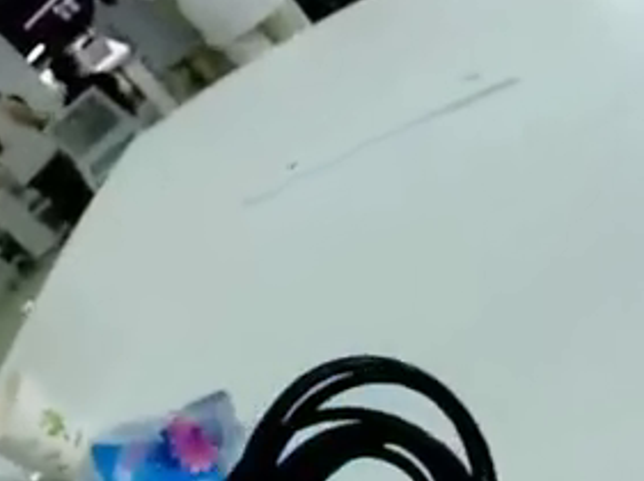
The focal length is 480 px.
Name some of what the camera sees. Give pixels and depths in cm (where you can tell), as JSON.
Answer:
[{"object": "cup", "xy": [44, 424], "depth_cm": 29.7}, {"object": "cable", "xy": [370, 472]}]

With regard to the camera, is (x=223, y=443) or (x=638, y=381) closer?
(x=638, y=381)

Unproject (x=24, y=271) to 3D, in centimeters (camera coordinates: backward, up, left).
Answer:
(-370.6, -20.9, 261.5)

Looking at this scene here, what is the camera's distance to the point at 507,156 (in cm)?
33.2

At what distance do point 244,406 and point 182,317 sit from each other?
0.479 ft

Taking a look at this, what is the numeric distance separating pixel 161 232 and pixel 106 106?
2240 mm

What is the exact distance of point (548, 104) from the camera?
1.143ft

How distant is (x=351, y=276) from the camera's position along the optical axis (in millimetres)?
328

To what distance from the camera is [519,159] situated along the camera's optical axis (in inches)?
12.65

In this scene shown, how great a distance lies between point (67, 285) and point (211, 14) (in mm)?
1568

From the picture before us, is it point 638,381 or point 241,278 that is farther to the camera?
point 241,278

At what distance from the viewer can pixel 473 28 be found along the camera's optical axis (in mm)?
526

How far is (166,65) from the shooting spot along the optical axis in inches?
95.30

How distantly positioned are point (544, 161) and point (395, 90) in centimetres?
24.0

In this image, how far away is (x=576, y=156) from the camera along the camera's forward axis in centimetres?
29.3

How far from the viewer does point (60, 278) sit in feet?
2.330

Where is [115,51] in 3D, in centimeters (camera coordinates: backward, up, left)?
(-318.0, 145.9, 145.3)

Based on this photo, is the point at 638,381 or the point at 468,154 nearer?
the point at 638,381
